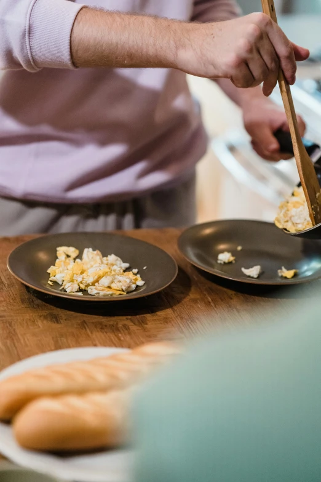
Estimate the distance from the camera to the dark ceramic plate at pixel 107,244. The camera is 1.43 meters from the dark ceramic plate at pixel 107,244.
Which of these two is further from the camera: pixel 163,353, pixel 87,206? Pixel 87,206 is deeper.
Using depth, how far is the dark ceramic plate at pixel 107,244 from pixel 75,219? It's about 0.18 meters.
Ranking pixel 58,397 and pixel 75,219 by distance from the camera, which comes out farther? That would be pixel 75,219.
